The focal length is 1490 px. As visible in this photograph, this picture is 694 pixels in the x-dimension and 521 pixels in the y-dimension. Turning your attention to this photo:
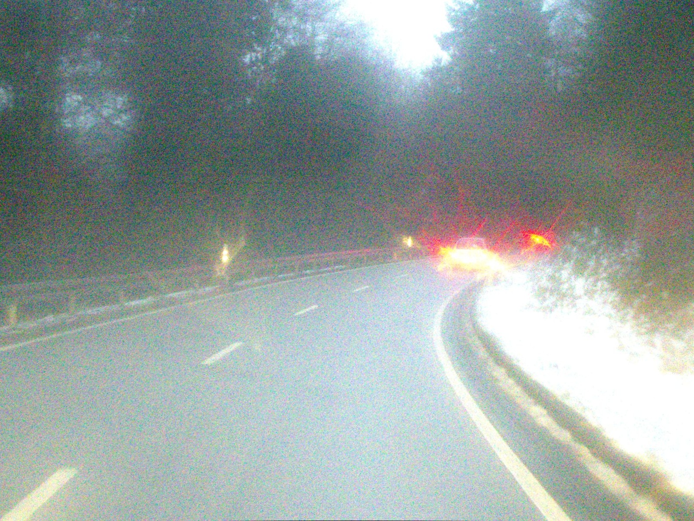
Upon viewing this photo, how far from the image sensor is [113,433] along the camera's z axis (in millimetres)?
11256

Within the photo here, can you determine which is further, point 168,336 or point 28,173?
point 28,173

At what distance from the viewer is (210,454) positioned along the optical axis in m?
10.4

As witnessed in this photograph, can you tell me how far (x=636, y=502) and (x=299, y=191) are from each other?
60.4 metres

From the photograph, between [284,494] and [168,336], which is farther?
[168,336]

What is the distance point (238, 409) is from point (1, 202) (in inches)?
1173

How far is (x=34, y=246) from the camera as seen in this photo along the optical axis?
146 ft

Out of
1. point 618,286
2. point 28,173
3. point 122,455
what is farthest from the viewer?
point 28,173

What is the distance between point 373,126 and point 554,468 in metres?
68.5

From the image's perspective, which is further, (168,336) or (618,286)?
(618,286)

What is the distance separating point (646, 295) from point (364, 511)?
14257 millimetres

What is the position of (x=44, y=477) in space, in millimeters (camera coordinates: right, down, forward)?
(-1849, 1313, 9071)

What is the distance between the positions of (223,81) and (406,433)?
4611 centimetres

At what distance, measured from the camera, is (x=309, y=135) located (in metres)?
69.7

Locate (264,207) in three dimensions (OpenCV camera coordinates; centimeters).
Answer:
(-389, -248, 7038)

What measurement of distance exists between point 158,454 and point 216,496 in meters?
1.69

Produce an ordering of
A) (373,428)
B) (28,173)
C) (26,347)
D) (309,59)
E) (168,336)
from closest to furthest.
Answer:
1. (373,428)
2. (26,347)
3. (168,336)
4. (28,173)
5. (309,59)

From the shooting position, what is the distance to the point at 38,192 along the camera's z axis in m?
42.3

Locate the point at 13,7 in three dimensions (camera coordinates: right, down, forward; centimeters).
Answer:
(-956, -722, 4260)

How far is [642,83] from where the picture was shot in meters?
38.3

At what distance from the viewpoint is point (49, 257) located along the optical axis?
41777 mm

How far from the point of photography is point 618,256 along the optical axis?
1068 inches

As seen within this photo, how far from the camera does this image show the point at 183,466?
10027 mm
